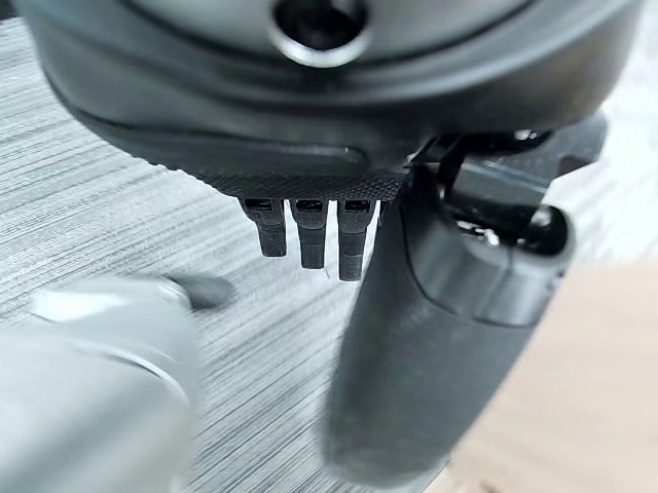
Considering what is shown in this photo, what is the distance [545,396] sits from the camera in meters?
0.453

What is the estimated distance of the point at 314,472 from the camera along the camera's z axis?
613mm

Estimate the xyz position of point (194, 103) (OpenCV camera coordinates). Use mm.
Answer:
(-24, -24, 49)

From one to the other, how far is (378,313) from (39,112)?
721mm

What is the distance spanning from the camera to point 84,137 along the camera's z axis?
0.530 m

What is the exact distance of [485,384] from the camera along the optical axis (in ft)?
0.213

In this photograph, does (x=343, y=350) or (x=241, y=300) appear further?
(x=241, y=300)

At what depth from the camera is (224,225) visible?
23.58 inches

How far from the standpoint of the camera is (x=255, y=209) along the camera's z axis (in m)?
0.130

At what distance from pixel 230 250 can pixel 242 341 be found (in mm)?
176

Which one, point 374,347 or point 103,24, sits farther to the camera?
point 374,347

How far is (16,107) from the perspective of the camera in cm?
49.8

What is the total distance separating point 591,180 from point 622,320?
3.328 ft

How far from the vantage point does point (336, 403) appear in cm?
8.3

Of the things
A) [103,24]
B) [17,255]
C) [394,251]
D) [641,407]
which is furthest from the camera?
[17,255]

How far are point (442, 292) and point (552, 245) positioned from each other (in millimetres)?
21

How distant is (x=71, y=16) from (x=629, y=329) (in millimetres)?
488

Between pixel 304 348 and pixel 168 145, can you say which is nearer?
pixel 168 145

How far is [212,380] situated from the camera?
1.859 feet

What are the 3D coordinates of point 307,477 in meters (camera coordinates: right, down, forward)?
(-0.071, 0.425, 0.608)

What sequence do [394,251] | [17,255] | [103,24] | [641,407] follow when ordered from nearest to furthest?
[103,24], [394,251], [641,407], [17,255]

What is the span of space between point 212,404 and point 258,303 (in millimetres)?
193

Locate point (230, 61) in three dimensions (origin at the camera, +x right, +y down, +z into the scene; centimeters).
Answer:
(-1.6, -2.8, 4.4)
